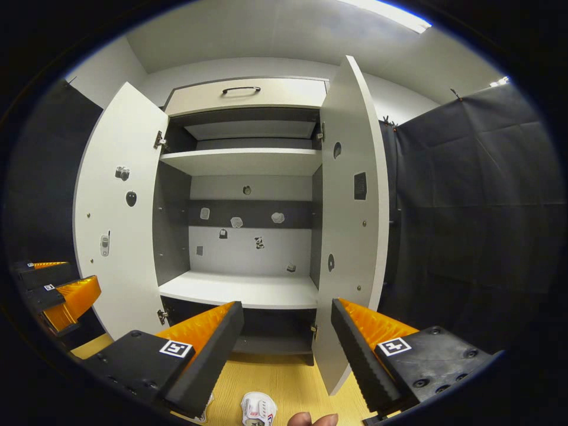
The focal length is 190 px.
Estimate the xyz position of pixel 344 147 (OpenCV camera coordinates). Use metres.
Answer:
(0.106, -0.132, 0.308)

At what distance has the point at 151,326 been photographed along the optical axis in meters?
0.340

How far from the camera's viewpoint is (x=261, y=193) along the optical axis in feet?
2.464

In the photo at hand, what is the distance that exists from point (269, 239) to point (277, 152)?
399mm

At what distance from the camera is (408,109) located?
1183 mm

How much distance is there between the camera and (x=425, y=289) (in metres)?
0.754

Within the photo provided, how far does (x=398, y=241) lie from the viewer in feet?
3.423

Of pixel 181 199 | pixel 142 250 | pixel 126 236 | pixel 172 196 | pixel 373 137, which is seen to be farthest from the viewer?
pixel 181 199

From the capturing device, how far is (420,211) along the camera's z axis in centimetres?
89.9

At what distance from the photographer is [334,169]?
1.209ft

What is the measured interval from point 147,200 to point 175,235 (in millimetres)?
232

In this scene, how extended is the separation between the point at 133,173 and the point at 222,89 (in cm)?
38.3

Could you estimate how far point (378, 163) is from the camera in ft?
0.652

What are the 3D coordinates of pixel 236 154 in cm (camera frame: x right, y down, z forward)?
(-12.8, -18.3, 48.7)

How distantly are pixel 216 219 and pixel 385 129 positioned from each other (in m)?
1.332

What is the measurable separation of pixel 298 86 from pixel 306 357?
3.192ft

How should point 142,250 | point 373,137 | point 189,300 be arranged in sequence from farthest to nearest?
point 189,300 → point 142,250 → point 373,137

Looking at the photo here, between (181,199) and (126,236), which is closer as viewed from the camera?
(126,236)

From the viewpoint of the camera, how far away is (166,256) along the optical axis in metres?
0.526

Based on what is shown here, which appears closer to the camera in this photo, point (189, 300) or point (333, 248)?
point (333, 248)

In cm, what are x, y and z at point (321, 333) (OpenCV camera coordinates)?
(8.9, 32.1, 35.8)

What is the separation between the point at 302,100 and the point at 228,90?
228mm

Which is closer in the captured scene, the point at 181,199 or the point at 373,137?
the point at 373,137
